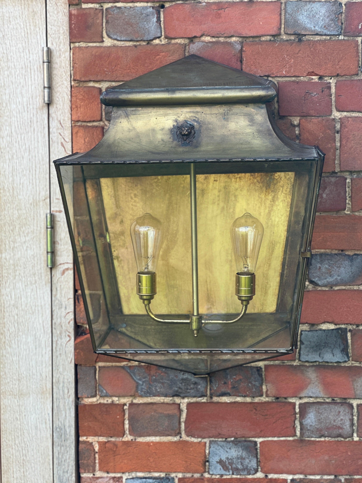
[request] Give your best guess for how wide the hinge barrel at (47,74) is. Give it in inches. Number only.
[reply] 0.4
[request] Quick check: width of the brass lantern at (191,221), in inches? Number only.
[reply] 16.1
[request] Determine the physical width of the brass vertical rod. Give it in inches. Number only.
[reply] 0.4
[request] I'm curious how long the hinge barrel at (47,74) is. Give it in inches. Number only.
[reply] 4.3
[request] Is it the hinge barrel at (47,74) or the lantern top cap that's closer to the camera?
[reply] lantern top cap
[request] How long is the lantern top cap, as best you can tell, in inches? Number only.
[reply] 11.0
